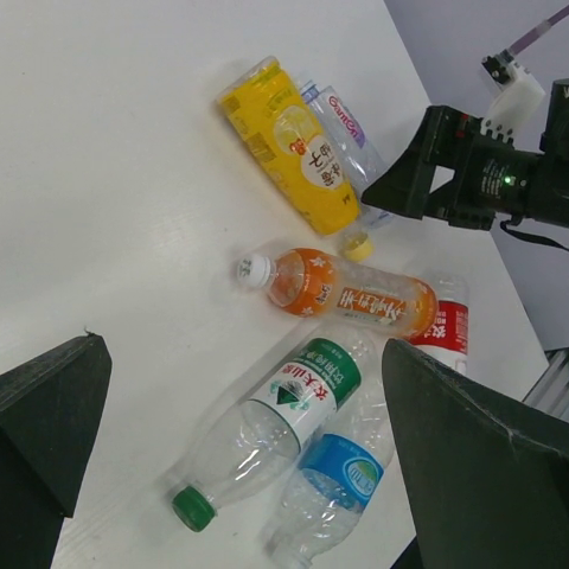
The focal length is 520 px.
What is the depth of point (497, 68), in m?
0.447
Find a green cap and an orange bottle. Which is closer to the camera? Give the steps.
Green cap: at (195, 510), depth: about 37.7 cm
Orange bottle: at (317, 285), depth: about 45.3 cm
Depths: 37.7 < 45.3
Closer: green cap
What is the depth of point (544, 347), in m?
0.769
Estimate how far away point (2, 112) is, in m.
0.396
